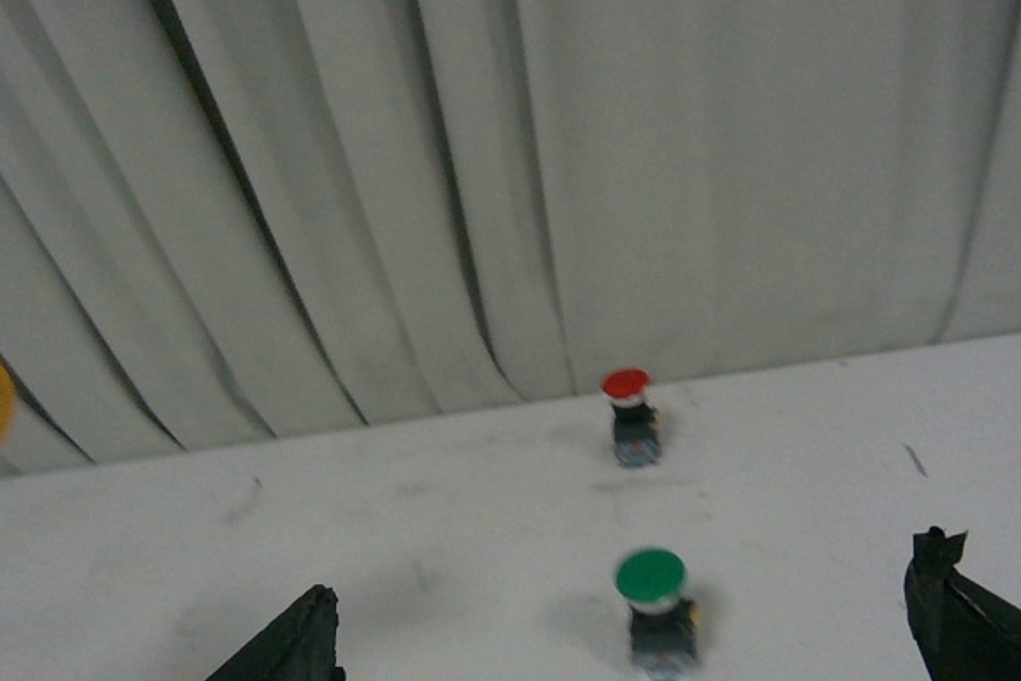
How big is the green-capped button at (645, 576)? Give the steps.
Actual size ~ 3.6 cm
Endpoints: (617, 576), (685, 576)
Size in the image = 685 - 617 = 68 px
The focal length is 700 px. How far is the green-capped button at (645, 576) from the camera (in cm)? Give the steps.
Depth = focal length * actual size / size in the image = 700 * 3.6 / 68 = 37.1 cm
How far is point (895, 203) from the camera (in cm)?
54.6
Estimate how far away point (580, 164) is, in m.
0.545
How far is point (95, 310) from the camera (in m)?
0.674
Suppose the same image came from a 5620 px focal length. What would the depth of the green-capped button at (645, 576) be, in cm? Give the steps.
Depth = focal length * actual size / size in the image = 5620 * 3.6 / 68 = 297.5 cm
